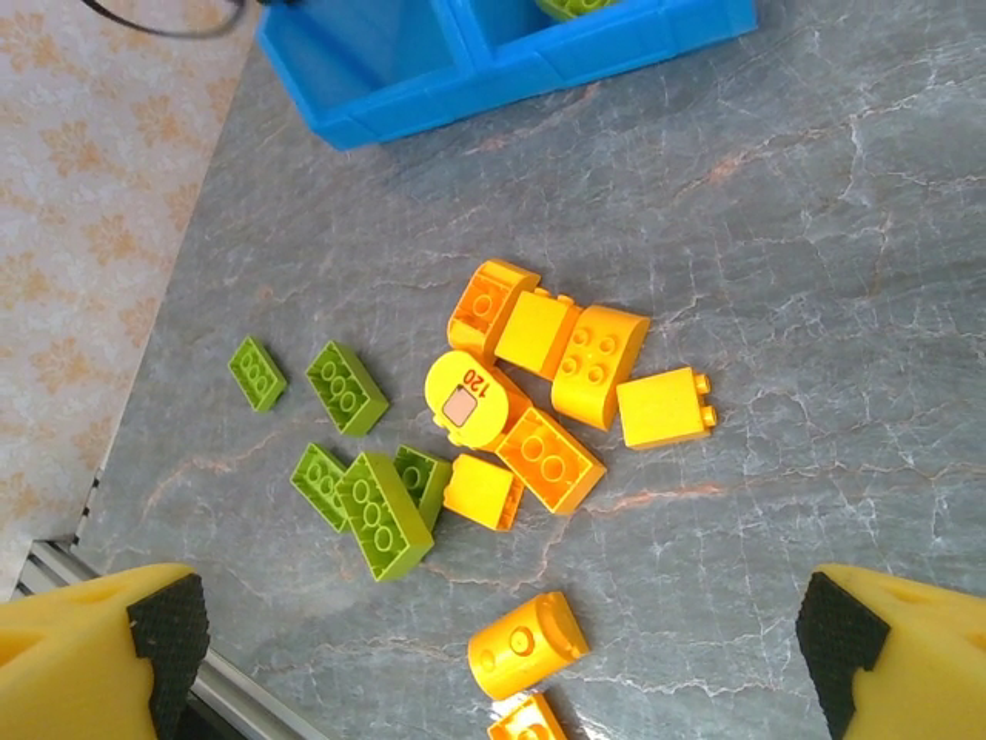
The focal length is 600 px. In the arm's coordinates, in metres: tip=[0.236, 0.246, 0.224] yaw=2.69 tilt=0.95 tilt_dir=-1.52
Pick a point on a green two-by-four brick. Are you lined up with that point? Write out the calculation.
Green two-by-four brick: pixel (254, 370)
Spot straight below the gripper: (769, 583)
Offset right in the image ≈ -0.356 m
Offset up in the image ≈ 0.156 m
Image right, in the arm's axes = (cos(yaw), sin(yaw)) = (cos(2.69), sin(2.69)) = (-0.900, 0.436)
Image up, in the arm's axes = (-sin(yaw), cos(yaw)) = (-0.436, -0.900)
Move = offset right * image right + offset up * image up = -0.356 * (-0.900, 0.436) + 0.156 * (-0.436, -0.900) = (0.252, -0.296) m
Goal = tip + move = (0.236, 0.246) + (0.252, -0.296) = (0.488, -0.050) m
Length of the move = sqrt(0.252^2 + (-0.296)^2) = 0.389 m
Lined up (within 0.02 m)? 0.389 >= 0.02, so no
